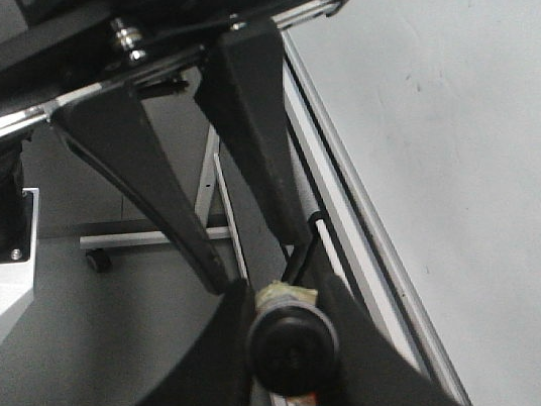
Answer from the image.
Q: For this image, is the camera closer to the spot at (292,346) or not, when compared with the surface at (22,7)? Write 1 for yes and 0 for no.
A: 1
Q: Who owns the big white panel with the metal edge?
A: I can't tell from the photo who owns it.
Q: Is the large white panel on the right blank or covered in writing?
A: Blank
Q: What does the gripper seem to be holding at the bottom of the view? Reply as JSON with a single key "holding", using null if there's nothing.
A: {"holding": "an object with a round black end and a pale yellowish part"}
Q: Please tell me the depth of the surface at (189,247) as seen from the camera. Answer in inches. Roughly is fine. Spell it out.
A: six inches
